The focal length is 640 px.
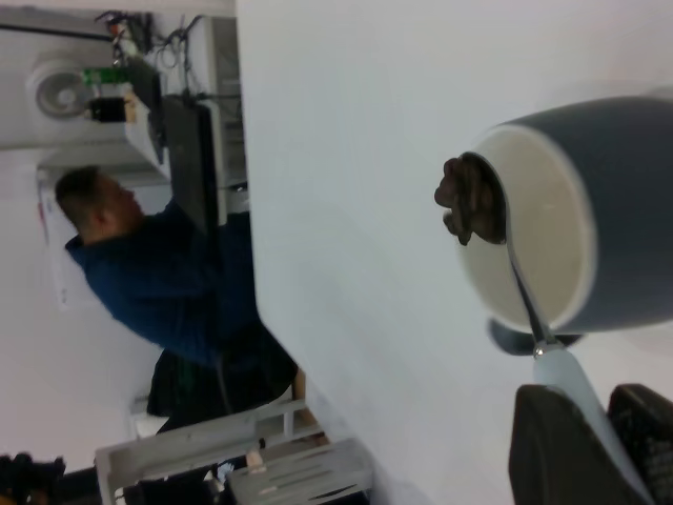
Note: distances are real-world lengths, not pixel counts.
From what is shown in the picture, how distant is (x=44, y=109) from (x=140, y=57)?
76.3cm

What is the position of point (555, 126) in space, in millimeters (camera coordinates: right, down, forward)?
(79, -46, 226)

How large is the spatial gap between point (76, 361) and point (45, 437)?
1.286 ft

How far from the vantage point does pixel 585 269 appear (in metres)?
0.212

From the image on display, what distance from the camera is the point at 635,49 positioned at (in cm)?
27.6

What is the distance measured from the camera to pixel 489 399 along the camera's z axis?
42.0 centimetres

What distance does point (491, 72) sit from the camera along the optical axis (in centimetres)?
36.4

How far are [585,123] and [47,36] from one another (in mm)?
2461

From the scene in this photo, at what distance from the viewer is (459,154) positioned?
1.328 ft

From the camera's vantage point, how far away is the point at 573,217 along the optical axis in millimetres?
215

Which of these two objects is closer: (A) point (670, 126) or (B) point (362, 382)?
(A) point (670, 126)

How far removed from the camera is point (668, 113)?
238 mm

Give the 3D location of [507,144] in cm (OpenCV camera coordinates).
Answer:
(6.6, -4.3, 24.0)

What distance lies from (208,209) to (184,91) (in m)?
0.288

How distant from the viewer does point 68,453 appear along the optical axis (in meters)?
2.959

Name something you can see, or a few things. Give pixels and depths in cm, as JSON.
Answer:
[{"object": "loaded spoon", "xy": [470, 198], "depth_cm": 16.8}]

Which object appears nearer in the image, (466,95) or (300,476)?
(466,95)

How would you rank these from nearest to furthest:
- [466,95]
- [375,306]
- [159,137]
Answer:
[466,95]
[375,306]
[159,137]
